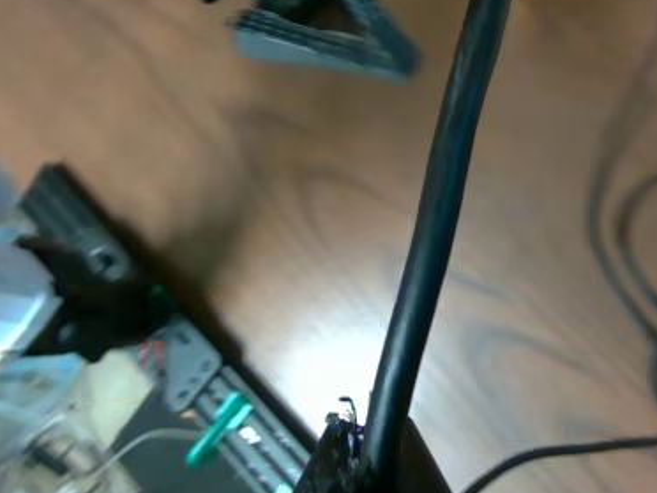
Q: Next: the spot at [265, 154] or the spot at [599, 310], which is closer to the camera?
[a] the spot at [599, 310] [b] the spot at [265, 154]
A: a
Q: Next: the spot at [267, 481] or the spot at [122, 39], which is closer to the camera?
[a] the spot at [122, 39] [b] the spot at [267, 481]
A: b
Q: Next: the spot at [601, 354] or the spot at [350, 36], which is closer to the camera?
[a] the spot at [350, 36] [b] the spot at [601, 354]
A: a
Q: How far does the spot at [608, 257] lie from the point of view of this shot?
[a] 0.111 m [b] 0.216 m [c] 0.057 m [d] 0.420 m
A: d
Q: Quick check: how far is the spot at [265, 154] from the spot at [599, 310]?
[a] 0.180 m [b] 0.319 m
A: b
